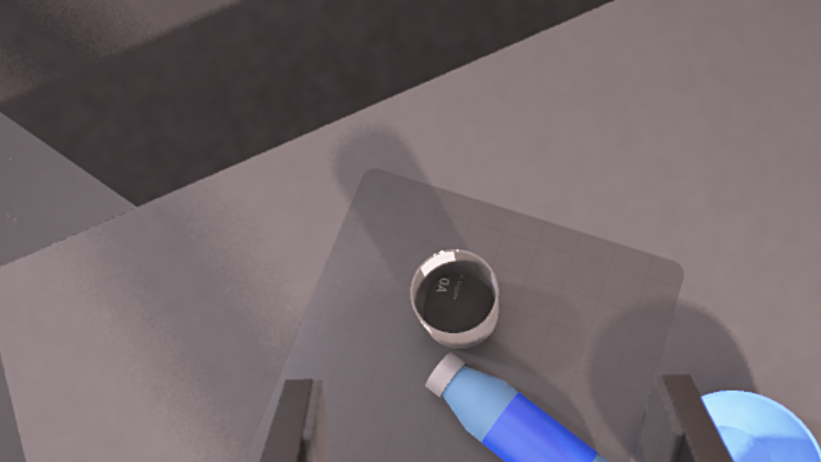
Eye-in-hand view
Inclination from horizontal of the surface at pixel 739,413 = 50°
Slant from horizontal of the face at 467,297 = 0°
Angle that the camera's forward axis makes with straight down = 19°
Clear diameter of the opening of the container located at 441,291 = 5.5 cm
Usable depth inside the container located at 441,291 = 5.8 cm
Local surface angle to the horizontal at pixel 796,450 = 58°
